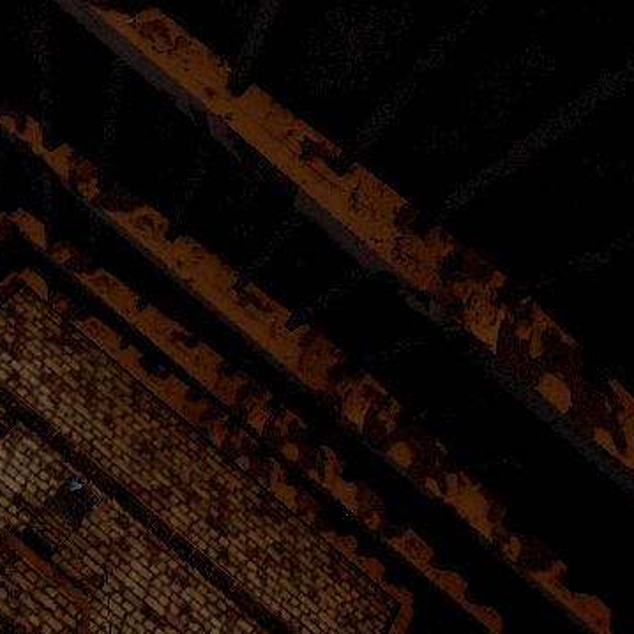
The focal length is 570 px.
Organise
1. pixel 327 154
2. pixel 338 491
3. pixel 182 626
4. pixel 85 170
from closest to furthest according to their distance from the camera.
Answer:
pixel 327 154 → pixel 85 170 → pixel 338 491 → pixel 182 626

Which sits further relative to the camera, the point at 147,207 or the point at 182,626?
the point at 182,626

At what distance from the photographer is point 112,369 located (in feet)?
61.1

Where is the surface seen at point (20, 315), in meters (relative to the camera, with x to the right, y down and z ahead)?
(-10.06, -0.07, 17.82)

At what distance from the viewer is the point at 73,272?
1444 centimetres

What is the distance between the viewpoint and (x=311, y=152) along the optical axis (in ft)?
24.4

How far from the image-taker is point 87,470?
17.3 metres

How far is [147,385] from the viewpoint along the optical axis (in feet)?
61.0

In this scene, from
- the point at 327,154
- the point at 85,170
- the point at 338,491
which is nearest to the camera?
the point at 327,154

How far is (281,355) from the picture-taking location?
1136 cm

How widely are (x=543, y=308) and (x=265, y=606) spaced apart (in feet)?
48.5

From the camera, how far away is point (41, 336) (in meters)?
17.9

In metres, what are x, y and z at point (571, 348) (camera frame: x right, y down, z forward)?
(3.33, 0.42, 8.24)

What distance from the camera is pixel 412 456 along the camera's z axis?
1192cm

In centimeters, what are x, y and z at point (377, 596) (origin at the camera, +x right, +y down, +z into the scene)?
(193, 965, 2030)

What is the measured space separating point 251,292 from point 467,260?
4.86 metres

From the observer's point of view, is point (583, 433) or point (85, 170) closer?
point (583, 433)

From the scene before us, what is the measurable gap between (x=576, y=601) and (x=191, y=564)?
35.7 feet

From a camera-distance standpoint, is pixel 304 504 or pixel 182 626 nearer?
pixel 182 626

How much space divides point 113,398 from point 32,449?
300 centimetres

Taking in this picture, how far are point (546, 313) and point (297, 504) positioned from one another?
536 inches

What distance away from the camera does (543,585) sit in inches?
484

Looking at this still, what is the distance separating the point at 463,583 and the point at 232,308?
10867 millimetres
